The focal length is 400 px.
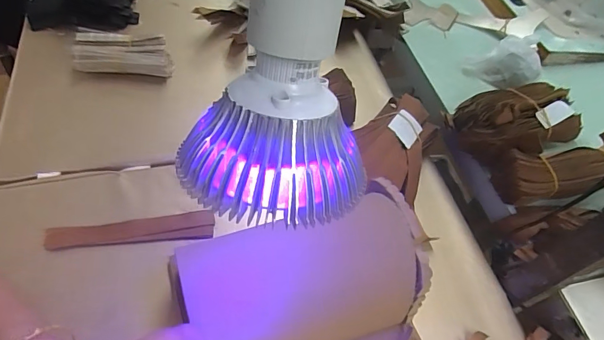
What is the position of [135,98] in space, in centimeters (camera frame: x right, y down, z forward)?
(-23.2, -9.9, 56.0)

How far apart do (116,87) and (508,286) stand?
1.804 ft

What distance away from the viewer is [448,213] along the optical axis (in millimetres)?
482

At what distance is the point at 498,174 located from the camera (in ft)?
1.54

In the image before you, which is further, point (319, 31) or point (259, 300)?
point (259, 300)

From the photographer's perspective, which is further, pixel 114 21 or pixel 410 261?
pixel 114 21

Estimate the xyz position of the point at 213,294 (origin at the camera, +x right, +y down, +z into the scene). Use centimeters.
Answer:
(-6.9, 9.6, 31.3)

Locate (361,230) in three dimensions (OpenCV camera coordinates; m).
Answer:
(0.049, 0.050, 0.336)

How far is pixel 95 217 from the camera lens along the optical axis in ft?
1.42

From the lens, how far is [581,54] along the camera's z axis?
2.065 feet

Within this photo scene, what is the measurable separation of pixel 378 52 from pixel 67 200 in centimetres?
48.4

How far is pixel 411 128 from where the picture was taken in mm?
482

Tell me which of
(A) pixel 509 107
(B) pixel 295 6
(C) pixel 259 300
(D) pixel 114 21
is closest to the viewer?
(B) pixel 295 6

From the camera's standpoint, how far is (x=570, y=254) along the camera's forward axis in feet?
1.16

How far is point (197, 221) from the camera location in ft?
1.44

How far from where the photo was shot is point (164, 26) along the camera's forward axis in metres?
0.62

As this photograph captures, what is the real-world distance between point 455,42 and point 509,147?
0.26m

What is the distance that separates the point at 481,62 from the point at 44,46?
0.62 m

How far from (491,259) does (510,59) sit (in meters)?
0.28

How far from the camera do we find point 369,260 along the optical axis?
0.33 m

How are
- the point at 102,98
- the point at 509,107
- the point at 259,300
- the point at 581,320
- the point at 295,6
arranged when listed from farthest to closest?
the point at 102,98, the point at 509,107, the point at 581,320, the point at 259,300, the point at 295,6

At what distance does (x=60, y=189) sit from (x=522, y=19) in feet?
2.29

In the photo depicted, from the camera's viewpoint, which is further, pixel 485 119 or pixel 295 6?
pixel 485 119
